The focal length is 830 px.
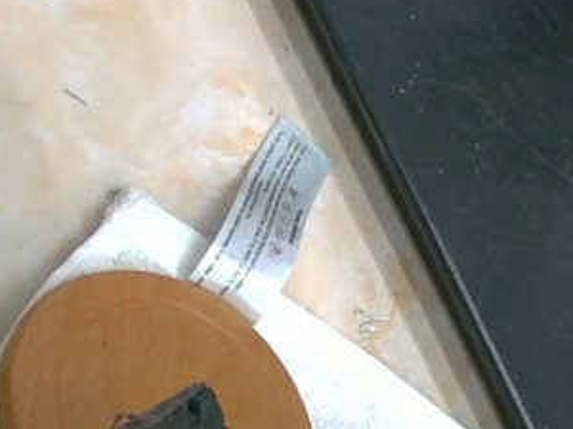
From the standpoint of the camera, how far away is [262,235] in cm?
26.6

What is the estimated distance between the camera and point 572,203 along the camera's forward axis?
378 mm

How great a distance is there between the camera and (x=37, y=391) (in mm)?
195

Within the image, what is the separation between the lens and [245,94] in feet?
0.978

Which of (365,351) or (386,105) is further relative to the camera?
(386,105)

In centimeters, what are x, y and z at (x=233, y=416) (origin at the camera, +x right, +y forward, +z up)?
(-1.4, 22.6, -5.5)

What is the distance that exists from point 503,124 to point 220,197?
0.152m

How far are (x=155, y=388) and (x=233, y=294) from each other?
0.046 m

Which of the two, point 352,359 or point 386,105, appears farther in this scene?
point 386,105

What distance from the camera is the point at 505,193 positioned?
353mm

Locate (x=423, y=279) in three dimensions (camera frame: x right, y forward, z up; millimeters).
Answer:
(53, 314, -25)

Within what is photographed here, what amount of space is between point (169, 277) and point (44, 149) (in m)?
0.052

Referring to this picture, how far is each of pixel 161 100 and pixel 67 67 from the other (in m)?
0.029

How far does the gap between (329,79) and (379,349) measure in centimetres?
10.5

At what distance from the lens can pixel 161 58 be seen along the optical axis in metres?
0.285

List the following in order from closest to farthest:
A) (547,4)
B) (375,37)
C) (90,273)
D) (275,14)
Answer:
(90,273) < (275,14) < (375,37) < (547,4)

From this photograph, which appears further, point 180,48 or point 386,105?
point 386,105

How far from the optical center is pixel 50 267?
0.797 feet

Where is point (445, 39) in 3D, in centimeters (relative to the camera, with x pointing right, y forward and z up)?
(7.0, 36.4, 7.7)

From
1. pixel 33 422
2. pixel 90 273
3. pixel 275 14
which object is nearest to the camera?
pixel 33 422

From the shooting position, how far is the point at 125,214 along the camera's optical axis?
249mm

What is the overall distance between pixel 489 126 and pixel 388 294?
105mm

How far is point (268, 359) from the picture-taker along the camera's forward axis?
0.247 metres
